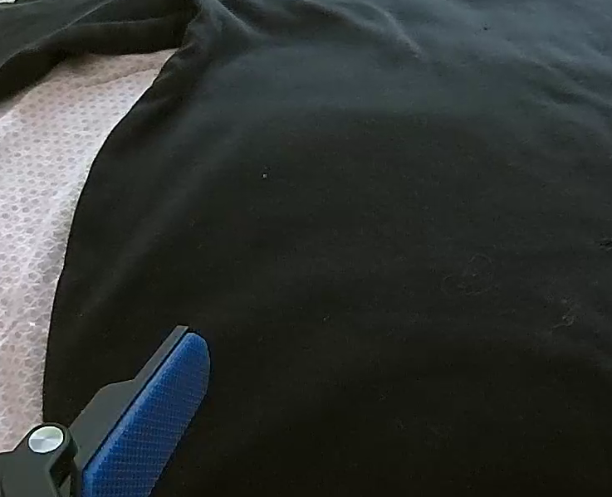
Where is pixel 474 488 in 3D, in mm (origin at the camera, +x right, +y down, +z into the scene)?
(45, 71, 132)

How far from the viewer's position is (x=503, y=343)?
0.485ft

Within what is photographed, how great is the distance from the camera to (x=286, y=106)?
0.641ft

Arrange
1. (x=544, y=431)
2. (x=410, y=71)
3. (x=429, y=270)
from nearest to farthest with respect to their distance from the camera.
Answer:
(x=544, y=431), (x=429, y=270), (x=410, y=71)

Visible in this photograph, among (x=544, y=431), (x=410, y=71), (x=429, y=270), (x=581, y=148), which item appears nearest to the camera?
(x=544, y=431)

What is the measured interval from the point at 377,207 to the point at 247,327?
6.0cm

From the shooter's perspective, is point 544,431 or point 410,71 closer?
point 544,431

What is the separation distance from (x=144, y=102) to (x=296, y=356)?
11.4cm

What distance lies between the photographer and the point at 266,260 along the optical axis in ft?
0.537

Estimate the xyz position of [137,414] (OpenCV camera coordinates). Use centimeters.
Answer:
(-3.2, 3.1, 8.9)

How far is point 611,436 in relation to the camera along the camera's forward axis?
131 millimetres

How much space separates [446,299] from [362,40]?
13.7 cm

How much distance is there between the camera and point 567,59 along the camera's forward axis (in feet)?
0.725

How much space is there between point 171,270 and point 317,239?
4.9cm

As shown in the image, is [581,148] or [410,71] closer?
[581,148]

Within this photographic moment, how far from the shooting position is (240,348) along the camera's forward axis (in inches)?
6.01

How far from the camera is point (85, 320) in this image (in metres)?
0.157

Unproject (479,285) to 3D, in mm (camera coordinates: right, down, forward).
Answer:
(55, 13, 157)

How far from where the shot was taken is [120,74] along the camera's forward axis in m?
0.230

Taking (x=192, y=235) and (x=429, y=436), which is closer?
(x=429, y=436)

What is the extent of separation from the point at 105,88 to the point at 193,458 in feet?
0.565

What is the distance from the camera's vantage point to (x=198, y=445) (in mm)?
143
